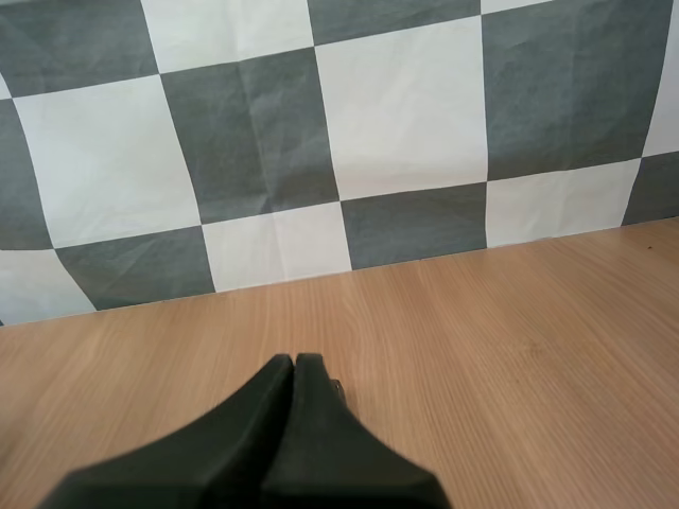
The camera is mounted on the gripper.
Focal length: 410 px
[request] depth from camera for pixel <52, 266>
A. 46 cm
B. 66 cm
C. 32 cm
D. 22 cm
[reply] A
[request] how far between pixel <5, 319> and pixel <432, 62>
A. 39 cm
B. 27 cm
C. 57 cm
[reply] C
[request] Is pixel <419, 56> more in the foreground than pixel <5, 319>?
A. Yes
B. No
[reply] A
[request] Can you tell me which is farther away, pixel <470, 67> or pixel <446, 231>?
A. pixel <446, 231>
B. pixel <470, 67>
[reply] A
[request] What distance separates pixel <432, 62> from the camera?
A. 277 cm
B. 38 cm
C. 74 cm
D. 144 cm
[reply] B
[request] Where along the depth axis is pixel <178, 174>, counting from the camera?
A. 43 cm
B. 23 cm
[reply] A
